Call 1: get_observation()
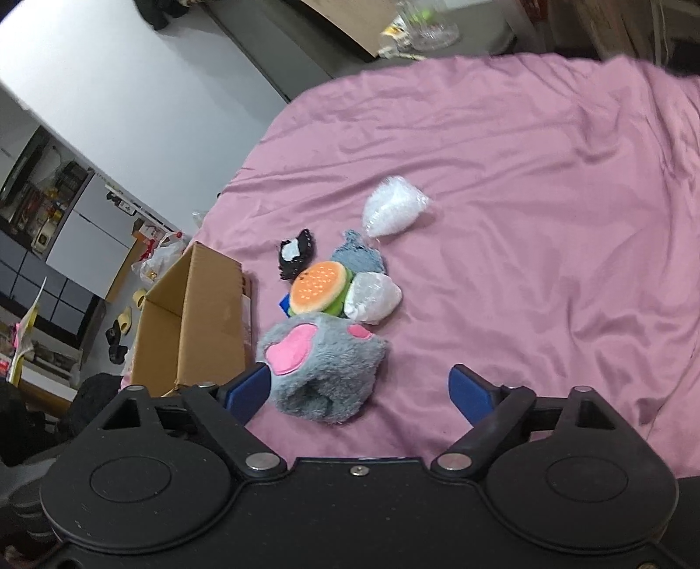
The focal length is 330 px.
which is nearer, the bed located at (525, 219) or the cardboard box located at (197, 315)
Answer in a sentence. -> The bed sits closer.
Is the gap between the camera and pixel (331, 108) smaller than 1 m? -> yes
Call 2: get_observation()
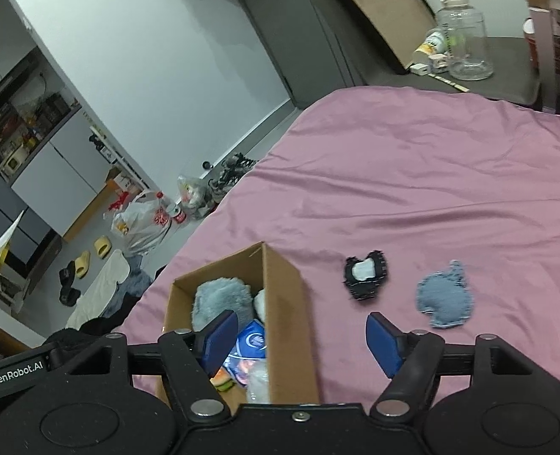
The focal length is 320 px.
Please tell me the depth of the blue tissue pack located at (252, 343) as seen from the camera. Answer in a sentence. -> It's about 0.345 m away.
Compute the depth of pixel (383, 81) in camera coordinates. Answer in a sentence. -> It's roughly 0.725 m from the lens.
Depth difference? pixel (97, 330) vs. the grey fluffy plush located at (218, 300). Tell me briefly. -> Around 0.744 m, I think.
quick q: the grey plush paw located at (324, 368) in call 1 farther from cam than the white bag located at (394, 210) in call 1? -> no
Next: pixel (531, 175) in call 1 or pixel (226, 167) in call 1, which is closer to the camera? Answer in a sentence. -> It's pixel (531, 175) in call 1.
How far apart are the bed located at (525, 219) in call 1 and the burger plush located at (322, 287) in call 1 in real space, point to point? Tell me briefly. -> Looks like 0.185 m.
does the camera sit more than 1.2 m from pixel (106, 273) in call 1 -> yes
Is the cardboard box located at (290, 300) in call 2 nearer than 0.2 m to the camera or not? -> no
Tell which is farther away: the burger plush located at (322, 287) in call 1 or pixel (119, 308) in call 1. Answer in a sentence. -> It would be pixel (119, 308) in call 1.
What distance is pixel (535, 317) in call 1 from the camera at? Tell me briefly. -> 0.214 m, roughly.
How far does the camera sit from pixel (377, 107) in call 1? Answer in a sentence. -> It's 0.461 m away.
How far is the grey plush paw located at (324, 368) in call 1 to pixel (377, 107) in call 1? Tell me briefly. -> Somewhere around 0.426 m.
